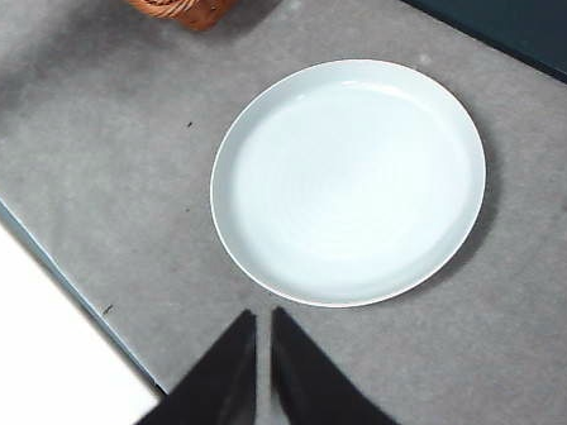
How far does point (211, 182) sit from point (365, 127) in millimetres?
118

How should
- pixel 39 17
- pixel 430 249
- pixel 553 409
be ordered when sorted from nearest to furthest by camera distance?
pixel 553 409
pixel 430 249
pixel 39 17

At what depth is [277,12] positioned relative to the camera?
0.482m

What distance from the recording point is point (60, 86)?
1.685 ft

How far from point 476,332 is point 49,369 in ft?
0.944

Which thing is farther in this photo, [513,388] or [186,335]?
[186,335]

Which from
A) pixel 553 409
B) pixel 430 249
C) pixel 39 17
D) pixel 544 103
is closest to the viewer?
pixel 553 409

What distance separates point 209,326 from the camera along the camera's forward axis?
38.8cm

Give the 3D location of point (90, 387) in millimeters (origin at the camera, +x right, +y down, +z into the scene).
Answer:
(-132, 120, 392)

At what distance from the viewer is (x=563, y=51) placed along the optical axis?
0.394 m

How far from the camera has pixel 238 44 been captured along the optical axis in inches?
18.83

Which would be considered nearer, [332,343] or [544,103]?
[332,343]

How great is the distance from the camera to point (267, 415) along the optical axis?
1.167 feet

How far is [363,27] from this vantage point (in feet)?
1.484

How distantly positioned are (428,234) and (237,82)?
0.201 metres

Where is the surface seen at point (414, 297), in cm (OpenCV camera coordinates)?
(8.1, 5.3, 36.1)

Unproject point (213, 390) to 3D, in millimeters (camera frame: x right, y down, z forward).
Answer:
(-11, 27, 88)

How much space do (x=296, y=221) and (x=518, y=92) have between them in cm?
17.6

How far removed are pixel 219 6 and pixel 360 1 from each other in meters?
0.118

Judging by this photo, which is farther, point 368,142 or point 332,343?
point 368,142

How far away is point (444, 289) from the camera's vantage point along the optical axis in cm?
35.9

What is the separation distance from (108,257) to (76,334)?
0.059 metres

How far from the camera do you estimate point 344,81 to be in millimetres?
426
